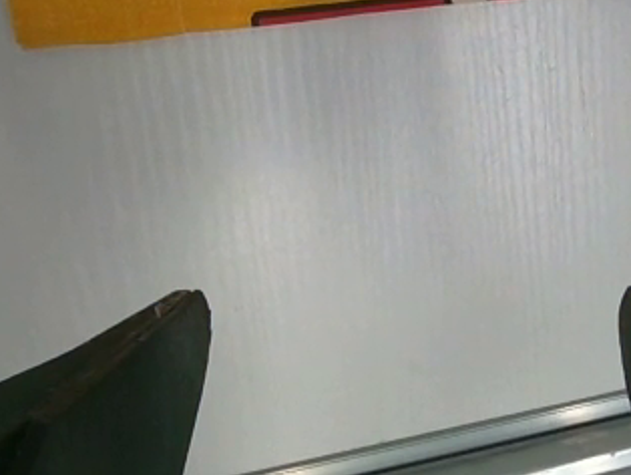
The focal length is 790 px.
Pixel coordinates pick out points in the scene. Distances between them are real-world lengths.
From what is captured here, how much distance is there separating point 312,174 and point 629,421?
18.2 cm

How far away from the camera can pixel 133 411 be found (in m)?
0.114

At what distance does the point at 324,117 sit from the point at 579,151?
0.097 m

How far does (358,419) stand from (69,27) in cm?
17.4

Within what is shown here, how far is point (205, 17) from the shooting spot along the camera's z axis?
0.247 m

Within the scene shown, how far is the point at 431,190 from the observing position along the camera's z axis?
28.0 centimetres

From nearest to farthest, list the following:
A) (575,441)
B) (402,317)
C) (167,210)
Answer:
(167,210)
(402,317)
(575,441)

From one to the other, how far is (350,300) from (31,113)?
124 millimetres

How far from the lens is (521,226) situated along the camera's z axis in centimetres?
28.9

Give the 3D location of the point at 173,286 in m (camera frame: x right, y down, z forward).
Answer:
(-0.048, 0.017, 0.279)

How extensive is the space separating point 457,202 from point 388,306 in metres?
0.047

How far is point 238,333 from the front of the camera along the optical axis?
0.945 feet

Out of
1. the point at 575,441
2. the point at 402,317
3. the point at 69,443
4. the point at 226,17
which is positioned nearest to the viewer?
the point at 69,443

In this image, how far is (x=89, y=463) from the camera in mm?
100

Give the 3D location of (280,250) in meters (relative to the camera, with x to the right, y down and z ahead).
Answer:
(-0.012, 0.004, 0.279)

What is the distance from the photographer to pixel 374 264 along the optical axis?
0.286 meters

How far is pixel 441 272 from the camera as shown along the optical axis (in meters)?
0.291

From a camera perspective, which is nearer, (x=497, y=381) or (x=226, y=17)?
(x=226, y=17)

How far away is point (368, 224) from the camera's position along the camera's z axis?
0.281 meters

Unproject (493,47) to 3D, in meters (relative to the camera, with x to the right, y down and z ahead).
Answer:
(0.062, -0.066, 0.264)

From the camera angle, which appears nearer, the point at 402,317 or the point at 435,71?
the point at 435,71

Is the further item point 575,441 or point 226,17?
point 575,441

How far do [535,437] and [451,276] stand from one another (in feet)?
0.287
